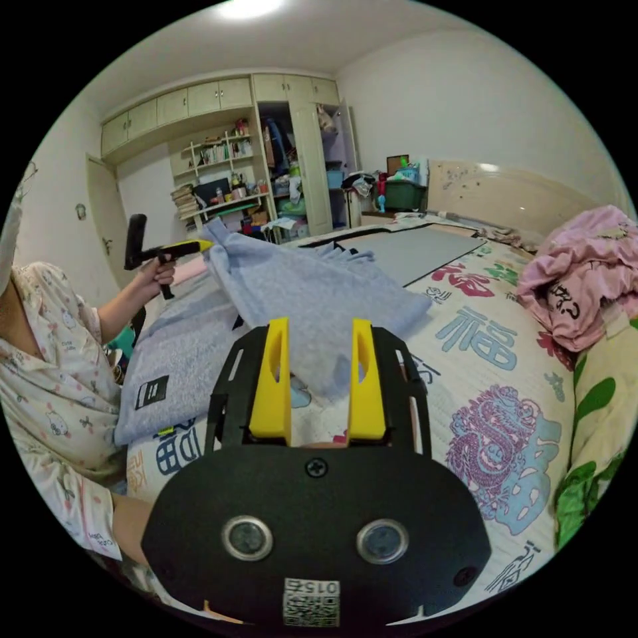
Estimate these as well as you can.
Query: Any idea how far point (238, 171) is from the gray mat at (412, 252) in cm?
Result: About 304.5 centimetres.
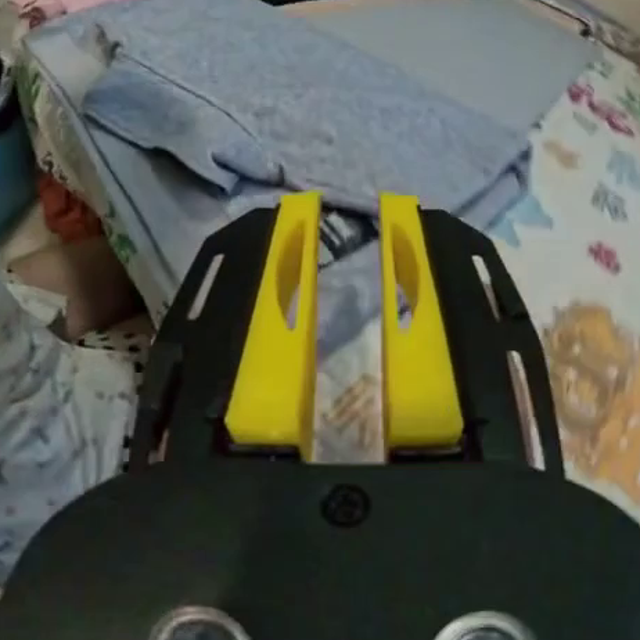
Query: Any idea how far point (356, 250) is from point (589, 194) in cm?
Result: About 38.7 centimetres.
